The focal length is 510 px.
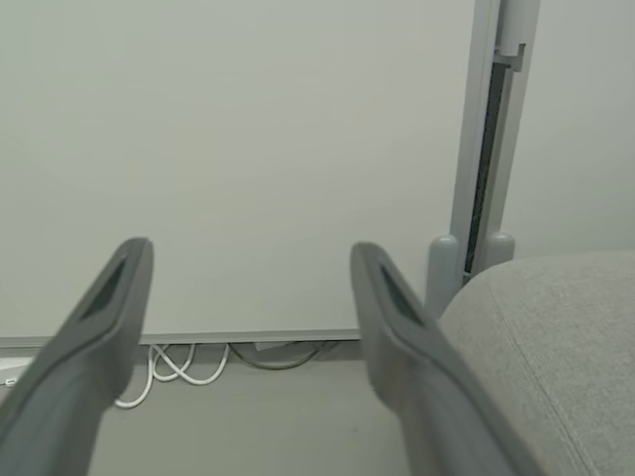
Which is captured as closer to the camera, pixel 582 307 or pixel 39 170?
pixel 582 307

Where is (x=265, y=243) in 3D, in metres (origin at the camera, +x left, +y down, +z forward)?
(0.078, 0.008, 0.731)

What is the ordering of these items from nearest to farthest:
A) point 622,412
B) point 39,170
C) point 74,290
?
1. point 622,412
2. point 39,170
3. point 74,290

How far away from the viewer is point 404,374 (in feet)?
0.256

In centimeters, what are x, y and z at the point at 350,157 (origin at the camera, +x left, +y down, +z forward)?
(-4.2, -10.9, 68.3)

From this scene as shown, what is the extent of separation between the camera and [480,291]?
1.541 feet

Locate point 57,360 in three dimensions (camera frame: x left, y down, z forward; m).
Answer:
(0.039, 0.019, 0.071)

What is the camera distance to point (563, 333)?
1.236 ft

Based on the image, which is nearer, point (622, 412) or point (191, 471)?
point (622, 412)

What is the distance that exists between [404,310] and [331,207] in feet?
2.064

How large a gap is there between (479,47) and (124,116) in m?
0.457

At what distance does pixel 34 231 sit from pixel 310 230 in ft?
1.338

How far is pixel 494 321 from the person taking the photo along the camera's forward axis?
0.422 m

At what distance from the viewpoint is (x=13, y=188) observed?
66.3 cm

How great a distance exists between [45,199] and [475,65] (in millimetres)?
605

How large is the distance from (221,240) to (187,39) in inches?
10.99

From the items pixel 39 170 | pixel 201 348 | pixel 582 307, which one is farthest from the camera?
pixel 201 348

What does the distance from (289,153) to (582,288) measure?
1.265ft

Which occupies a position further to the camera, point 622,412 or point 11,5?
point 11,5

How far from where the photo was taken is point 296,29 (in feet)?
1.982

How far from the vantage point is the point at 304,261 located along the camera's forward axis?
2.462 ft

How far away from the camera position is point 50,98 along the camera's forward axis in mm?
613

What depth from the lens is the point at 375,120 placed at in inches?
26.12
